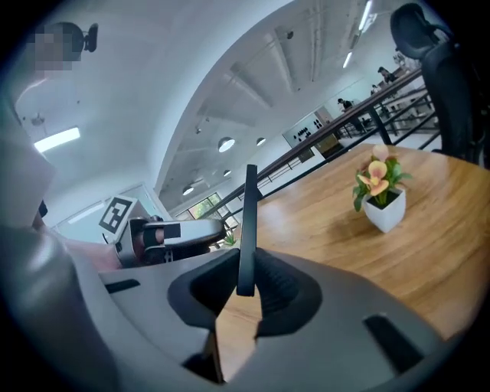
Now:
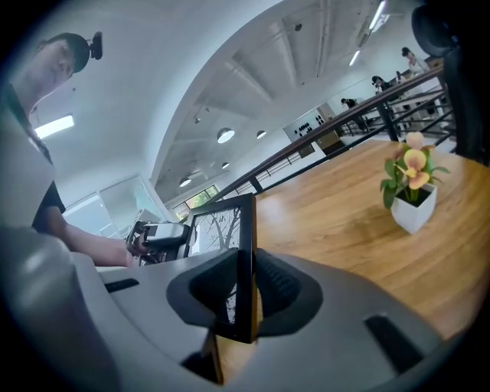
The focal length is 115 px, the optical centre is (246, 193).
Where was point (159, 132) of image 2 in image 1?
[163, 144]
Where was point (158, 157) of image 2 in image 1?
[162, 167]
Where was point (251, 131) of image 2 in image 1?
[251, 138]
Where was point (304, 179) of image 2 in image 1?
[301, 185]
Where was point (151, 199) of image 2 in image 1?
[155, 207]
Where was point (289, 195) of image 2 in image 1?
[286, 201]
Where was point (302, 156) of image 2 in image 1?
[302, 161]
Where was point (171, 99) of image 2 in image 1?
[174, 112]
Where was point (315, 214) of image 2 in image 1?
[305, 218]
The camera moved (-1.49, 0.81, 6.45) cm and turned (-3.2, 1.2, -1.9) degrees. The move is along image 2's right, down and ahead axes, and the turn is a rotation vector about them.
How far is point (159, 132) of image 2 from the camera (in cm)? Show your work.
Match in image 1: (163, 144)
Lens distortion: too large to triangulate
Depth by eye ≈ 137.8 cm
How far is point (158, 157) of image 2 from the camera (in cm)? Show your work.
Match in image 1: (162, 167)
Lens distortion: too large to triangulate
Depth by eye ≈ 166.0 cm
